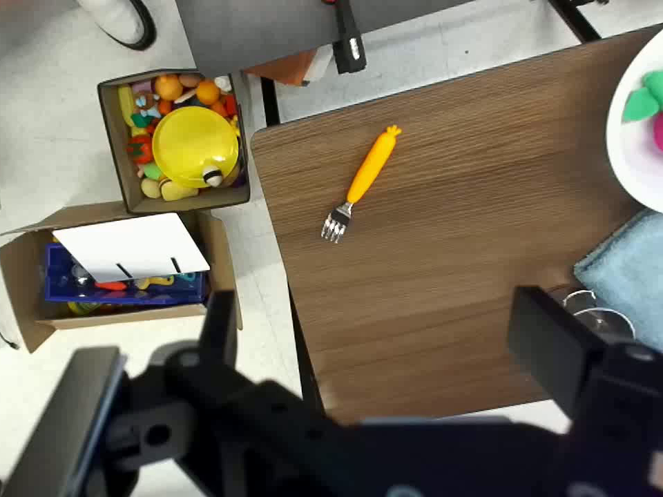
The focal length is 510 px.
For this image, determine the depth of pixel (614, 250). 64.0 cm
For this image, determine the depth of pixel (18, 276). 115.0 cm
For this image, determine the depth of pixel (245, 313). 149.8 cm
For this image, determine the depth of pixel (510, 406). 74.9 cm
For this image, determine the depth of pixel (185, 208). 110.4 cm
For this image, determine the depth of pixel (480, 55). 124.2 cm
